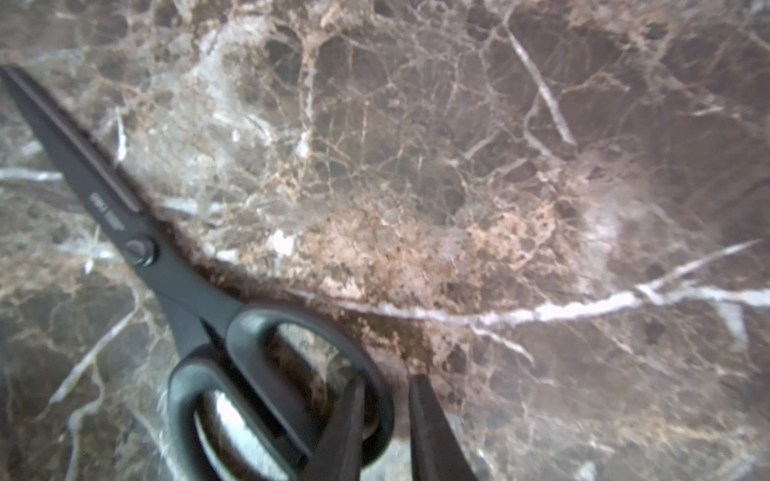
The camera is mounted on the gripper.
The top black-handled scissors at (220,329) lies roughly sixty-one millimetres from the fingertips.
